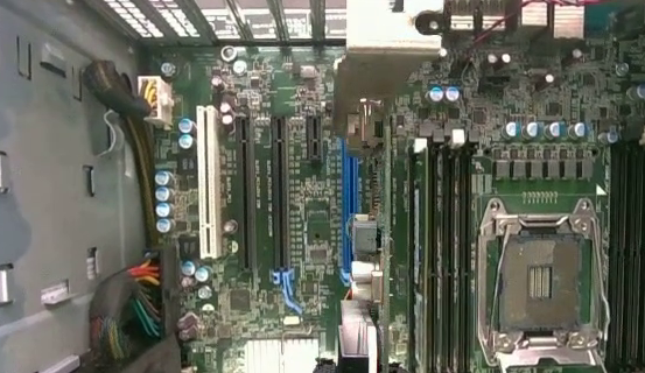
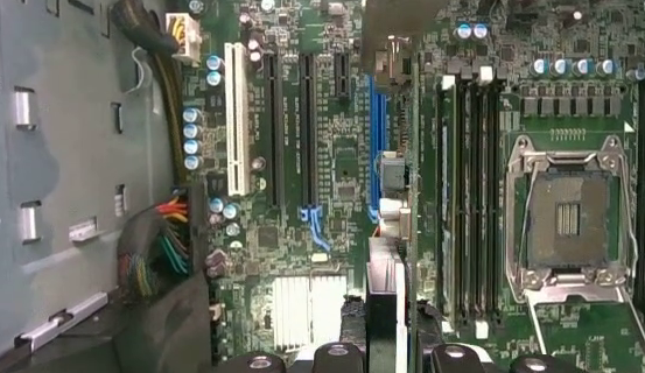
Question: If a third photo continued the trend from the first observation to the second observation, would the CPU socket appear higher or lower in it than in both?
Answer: higher

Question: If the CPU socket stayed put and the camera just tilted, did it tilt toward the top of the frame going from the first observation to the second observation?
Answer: no

